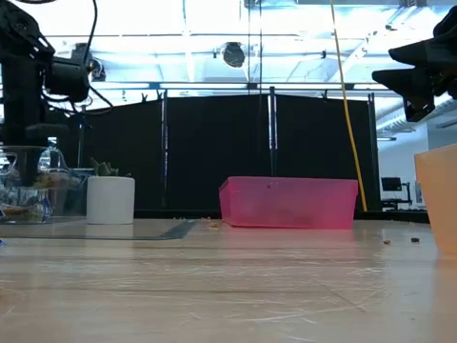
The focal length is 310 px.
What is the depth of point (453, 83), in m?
0.372
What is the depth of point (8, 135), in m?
0.512
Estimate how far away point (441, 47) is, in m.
0.342
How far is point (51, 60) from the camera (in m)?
0.526
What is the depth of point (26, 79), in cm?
49.5
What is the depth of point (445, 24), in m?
0.397
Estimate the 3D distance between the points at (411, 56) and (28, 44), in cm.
54.3
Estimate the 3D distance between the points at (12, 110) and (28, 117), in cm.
2.4
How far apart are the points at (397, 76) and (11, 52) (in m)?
0.559
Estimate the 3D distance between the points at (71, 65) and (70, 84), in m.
0.036
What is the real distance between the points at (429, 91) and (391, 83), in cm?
5.4
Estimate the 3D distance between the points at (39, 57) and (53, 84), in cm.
5.2
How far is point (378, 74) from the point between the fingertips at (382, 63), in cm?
1.9
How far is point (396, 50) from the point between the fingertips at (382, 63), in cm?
2.4
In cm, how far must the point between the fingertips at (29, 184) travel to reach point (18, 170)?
2.9
